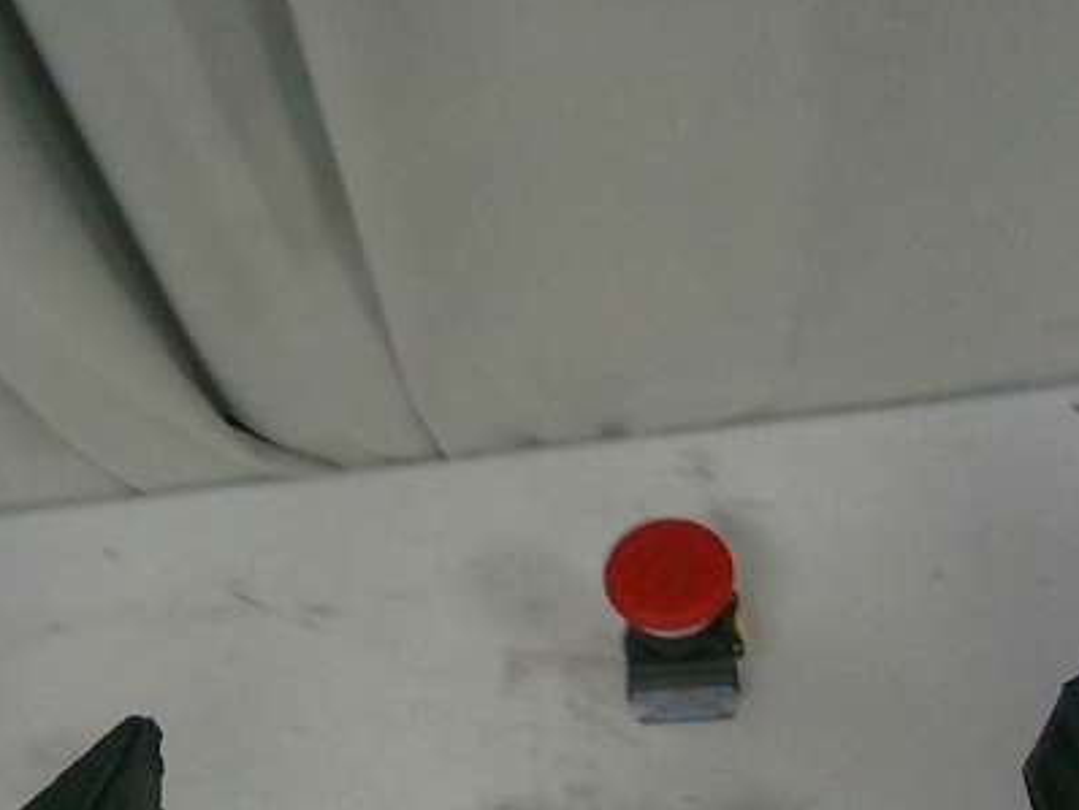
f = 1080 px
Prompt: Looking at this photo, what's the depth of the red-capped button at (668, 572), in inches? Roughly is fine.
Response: 12 inches.

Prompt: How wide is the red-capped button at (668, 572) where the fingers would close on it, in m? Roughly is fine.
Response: 0.04 meters.

